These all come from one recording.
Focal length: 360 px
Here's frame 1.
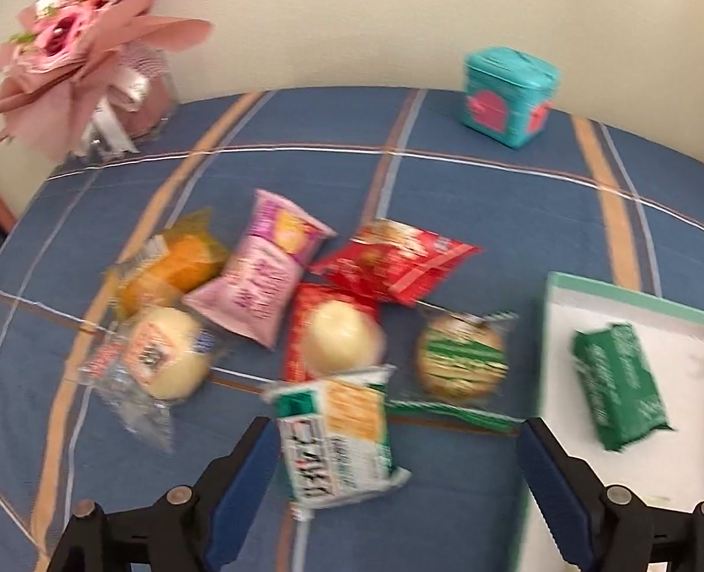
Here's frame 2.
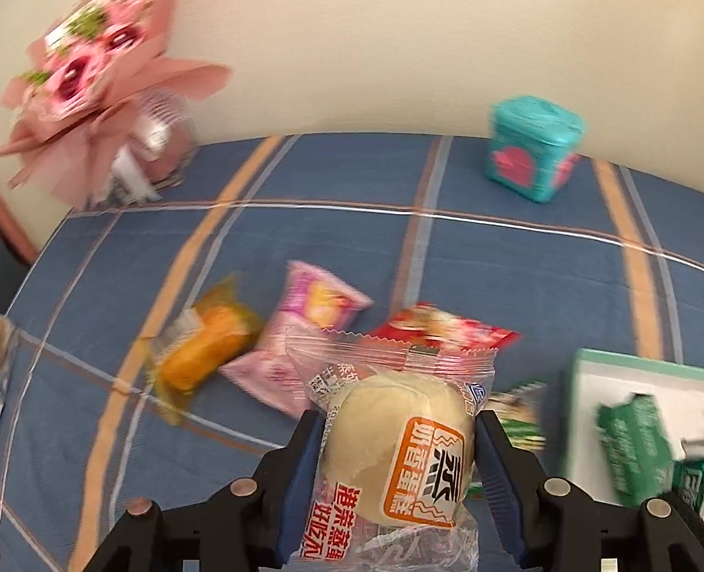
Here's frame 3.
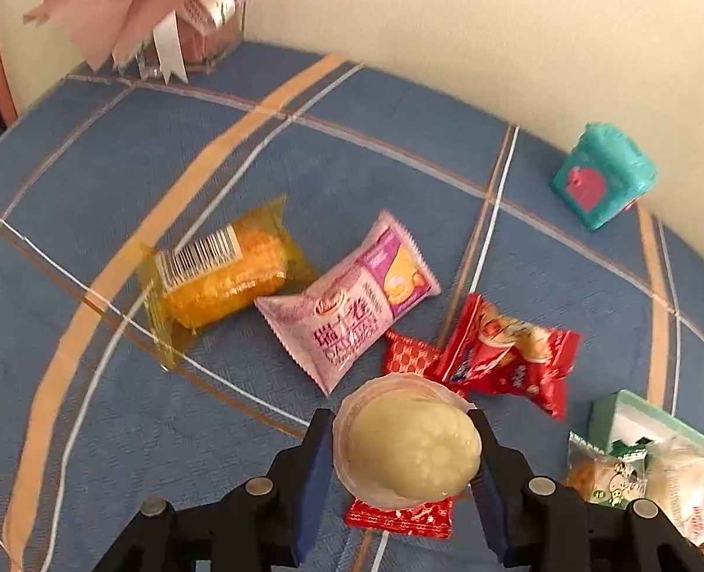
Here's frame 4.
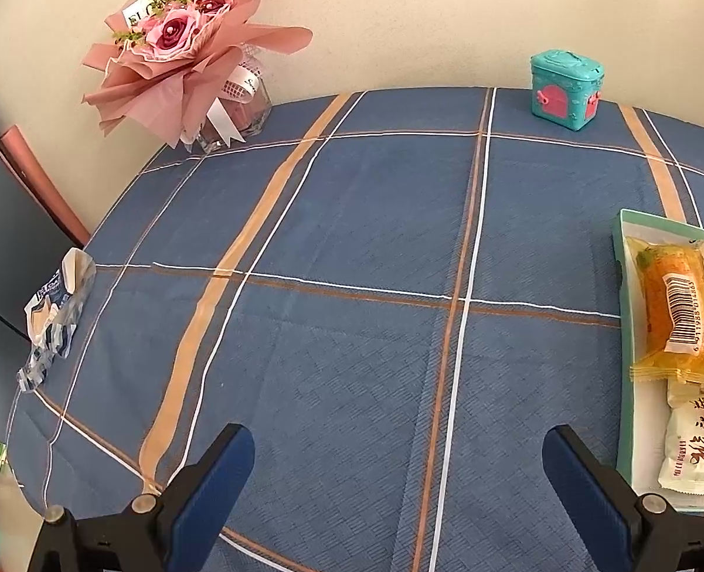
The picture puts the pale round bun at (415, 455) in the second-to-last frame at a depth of 82 millimeters.
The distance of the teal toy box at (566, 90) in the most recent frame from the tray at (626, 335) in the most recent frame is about 306 millimeters.
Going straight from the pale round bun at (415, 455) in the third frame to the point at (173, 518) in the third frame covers 62 millimeters.
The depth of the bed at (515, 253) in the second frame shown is 287 millimeters.
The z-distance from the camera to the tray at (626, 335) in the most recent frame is 189 millimeters.
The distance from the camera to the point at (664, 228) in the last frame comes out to 223 millimeters.
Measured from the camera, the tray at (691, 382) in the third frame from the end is 176 millimeters away.
